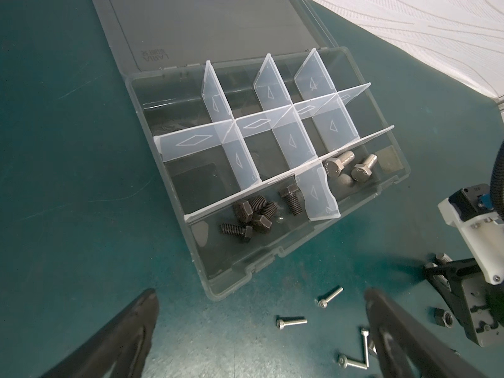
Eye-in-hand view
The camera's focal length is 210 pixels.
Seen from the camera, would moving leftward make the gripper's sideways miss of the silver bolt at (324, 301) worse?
Yes
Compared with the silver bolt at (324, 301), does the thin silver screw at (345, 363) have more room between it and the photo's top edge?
Yes
